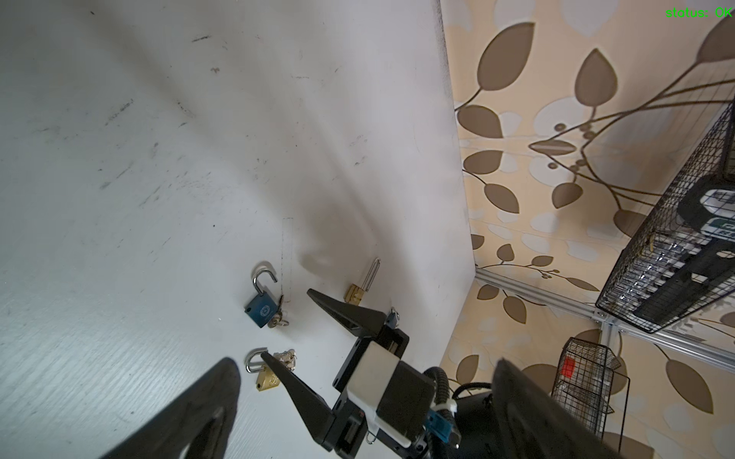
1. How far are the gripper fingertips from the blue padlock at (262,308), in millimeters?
Roughly 186 mm
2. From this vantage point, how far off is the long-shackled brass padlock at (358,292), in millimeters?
Roughly 370 mm
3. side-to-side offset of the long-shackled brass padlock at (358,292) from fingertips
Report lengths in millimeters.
Left 8 mm
